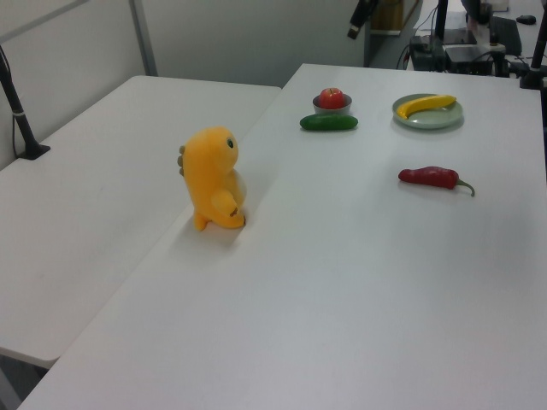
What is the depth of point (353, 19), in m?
1.122
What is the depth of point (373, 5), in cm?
113.5
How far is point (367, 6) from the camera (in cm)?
109.4
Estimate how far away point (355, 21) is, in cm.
112.7
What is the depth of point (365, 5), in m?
1.095
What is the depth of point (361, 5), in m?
1.098
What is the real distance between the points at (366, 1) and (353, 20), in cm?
4.8
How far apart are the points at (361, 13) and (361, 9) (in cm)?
0.7
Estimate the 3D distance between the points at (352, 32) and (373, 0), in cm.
8.3
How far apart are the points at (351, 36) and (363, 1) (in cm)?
9.3
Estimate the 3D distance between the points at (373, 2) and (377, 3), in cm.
1.3
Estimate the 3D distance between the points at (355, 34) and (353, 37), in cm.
0.8
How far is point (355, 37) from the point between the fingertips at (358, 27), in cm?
5.1
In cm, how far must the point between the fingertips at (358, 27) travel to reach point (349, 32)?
5.1
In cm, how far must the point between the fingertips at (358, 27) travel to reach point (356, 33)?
5.3
